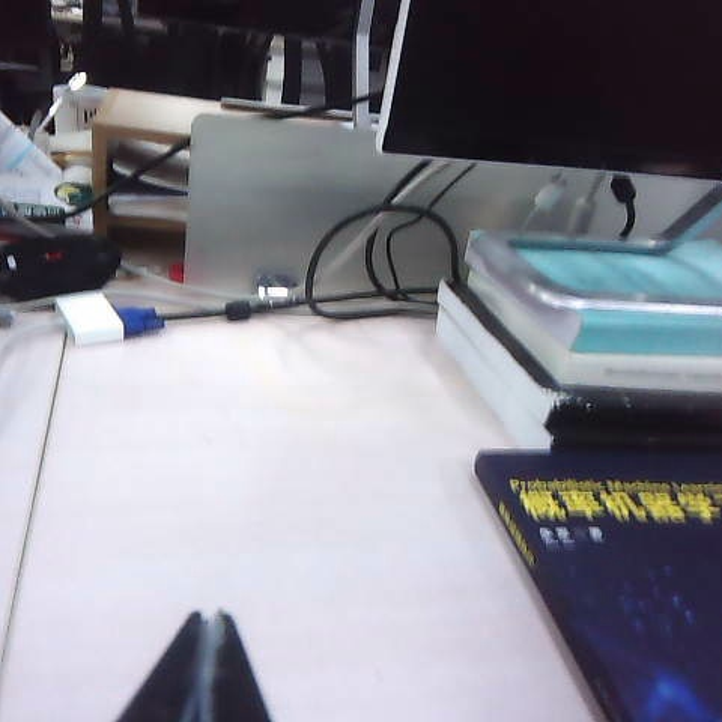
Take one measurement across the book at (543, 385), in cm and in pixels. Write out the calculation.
True size ≈ 20.6 cm
Edges: (443, 345), (699, 447)
Size in pixels = √((699 − 443)² + (447 − 345)²) = 276 px
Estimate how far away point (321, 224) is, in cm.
63.2
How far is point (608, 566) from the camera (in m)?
0.357
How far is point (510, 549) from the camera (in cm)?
38.7
